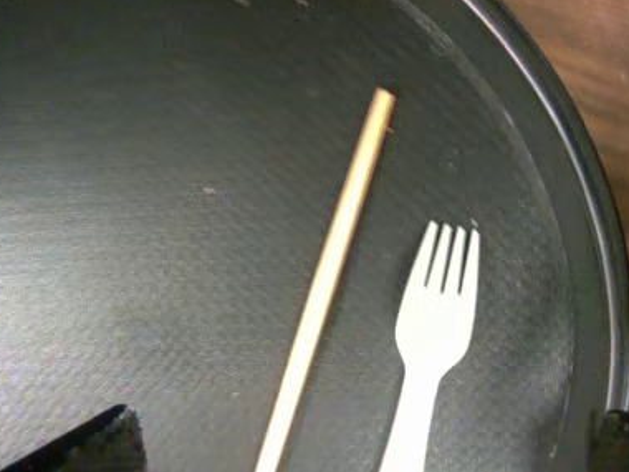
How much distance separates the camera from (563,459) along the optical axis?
20.0 centimetres

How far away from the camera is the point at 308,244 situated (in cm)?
21.2

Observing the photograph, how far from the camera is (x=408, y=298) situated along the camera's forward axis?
0.663 ft

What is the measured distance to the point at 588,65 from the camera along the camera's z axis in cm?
17.9

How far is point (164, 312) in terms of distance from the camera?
231 millimetres

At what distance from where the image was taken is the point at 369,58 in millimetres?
195

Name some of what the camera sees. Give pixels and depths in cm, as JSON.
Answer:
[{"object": "fork", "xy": [431, 323], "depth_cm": 20.0}]

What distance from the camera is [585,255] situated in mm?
188

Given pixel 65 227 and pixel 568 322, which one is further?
pixel 65 227

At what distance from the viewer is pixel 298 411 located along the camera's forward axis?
22.4 cm

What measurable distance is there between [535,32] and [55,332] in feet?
0.756

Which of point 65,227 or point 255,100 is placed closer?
point 255,100

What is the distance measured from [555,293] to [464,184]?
53 mm

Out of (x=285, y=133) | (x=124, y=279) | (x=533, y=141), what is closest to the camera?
(x=533, y=141)

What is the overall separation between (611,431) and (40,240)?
0.229 m

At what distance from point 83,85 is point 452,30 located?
146 mm

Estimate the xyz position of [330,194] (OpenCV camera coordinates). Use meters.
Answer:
(0.007, -0.016, 0.207)

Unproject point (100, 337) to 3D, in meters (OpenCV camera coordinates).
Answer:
(-0.092, 0.044, 0.241)
